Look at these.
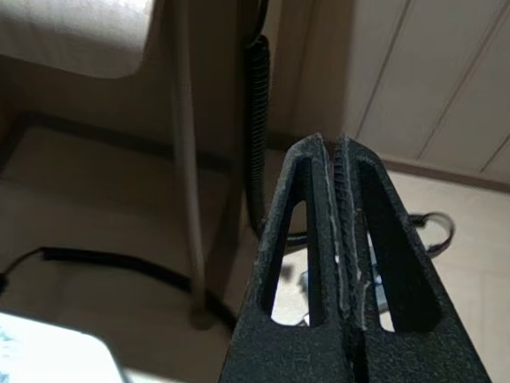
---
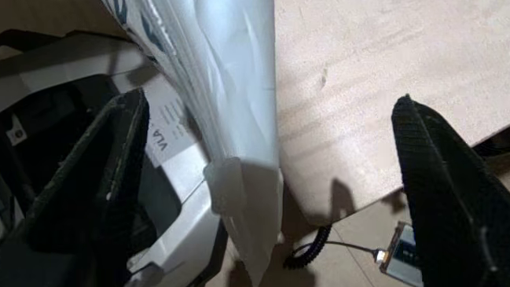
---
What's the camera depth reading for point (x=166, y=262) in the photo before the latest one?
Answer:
Maybe 1114 mm.
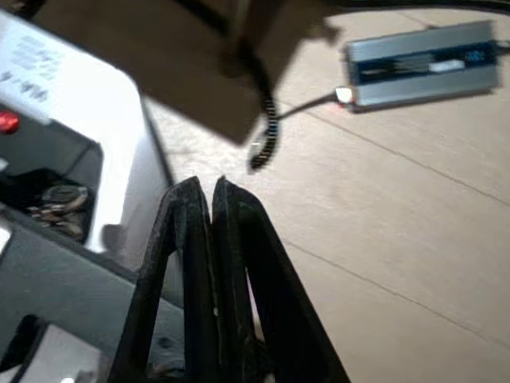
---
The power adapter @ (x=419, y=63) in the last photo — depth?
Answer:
I'd say 1071 mm.
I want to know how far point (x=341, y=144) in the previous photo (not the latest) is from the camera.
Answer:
Approximately 273 mm.
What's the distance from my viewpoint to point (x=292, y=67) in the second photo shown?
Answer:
278 mm or so.
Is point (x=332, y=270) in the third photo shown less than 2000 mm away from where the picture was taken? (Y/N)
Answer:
Y
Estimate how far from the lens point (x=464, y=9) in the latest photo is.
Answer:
1105 mm from the camera.
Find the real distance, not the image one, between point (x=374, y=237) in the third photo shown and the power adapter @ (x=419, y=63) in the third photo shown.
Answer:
My estimate is 298 mm.
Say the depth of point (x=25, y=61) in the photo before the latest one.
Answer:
I'd say 857 mm.
